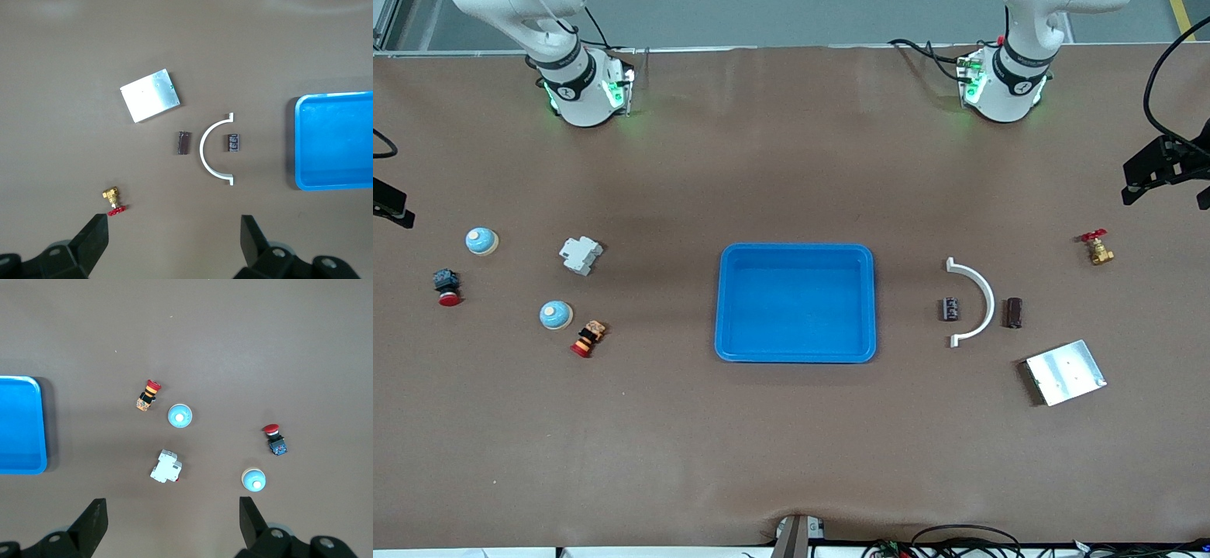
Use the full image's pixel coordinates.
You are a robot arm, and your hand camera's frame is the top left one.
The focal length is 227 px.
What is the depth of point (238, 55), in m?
0.611
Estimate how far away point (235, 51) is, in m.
0.610
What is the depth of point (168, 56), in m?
0.611
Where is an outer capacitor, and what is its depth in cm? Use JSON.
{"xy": [183, 142], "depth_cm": 61.2}
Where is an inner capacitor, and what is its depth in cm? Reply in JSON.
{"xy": [233, 142], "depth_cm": 60.6}
